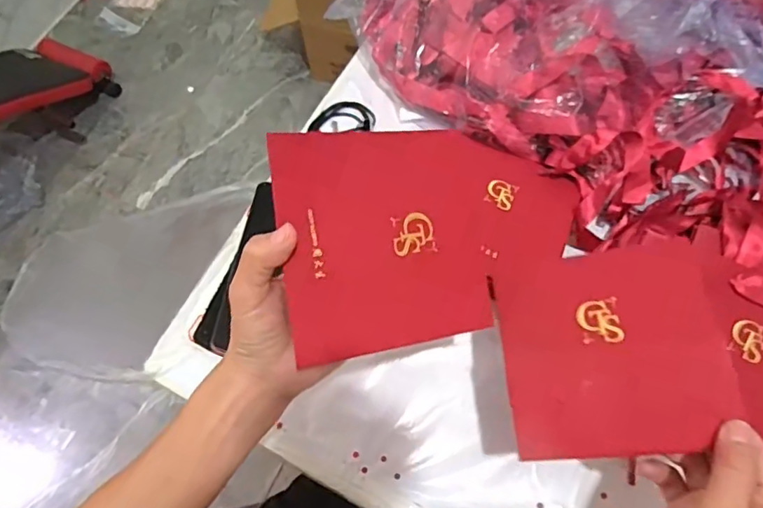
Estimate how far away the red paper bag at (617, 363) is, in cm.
36.4
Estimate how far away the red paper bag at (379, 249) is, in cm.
33.6
